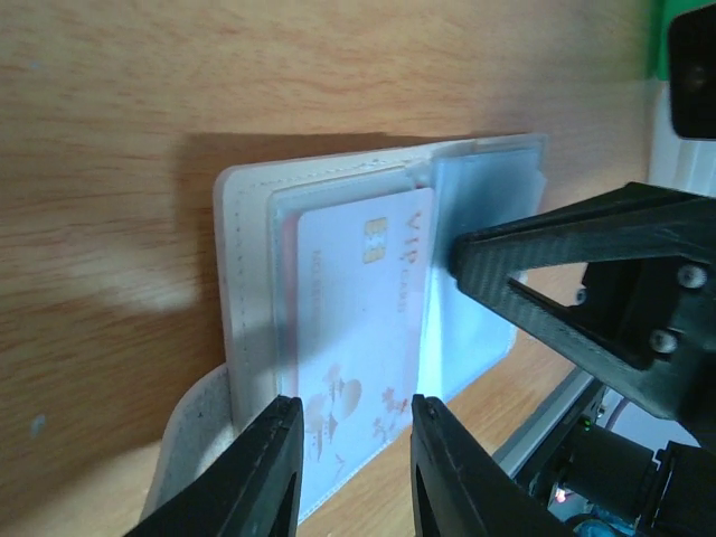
From the fingertips, the distance to the pale credit card near (x=358, y=313) comes to 1.2 in.
